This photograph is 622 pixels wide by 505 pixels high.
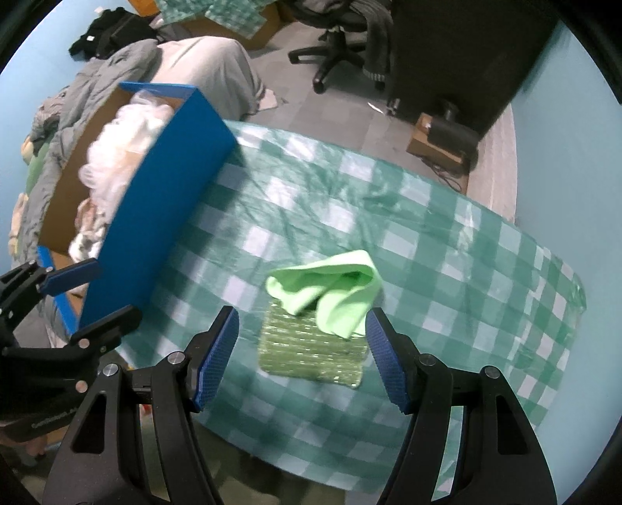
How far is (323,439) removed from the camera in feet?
0.684

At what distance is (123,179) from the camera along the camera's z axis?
6.98 inches

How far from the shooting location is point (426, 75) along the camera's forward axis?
2.029 feet

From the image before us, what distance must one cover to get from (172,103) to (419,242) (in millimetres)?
317

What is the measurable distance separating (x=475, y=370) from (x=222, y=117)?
1217 mm

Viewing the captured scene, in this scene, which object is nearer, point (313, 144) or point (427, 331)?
point (427, 331)

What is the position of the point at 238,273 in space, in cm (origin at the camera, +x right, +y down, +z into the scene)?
(-6.7, 2.3, 25.3)

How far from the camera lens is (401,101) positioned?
849 millimetres

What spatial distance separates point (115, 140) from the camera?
177 millimetres

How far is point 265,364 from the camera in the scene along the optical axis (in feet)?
0.738

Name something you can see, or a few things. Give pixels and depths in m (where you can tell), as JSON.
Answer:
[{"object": "light green cloth", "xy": [331, 288], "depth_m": 0.218}, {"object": "office chair", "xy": [334, 43]}, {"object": "dark cabinet", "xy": [459, 51]}, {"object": "grey quilt", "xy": [78, 97]}]

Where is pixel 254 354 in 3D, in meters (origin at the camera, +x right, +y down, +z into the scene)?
(-0.049, 0.110, 0.237)

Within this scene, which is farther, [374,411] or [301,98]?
[301,98]

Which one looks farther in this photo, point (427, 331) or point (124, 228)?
point (427, 331)

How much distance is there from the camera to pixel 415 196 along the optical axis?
0.231m

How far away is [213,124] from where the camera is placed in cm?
22.4

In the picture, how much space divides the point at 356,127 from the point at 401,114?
25.5cm

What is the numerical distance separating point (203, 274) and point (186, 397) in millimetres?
215
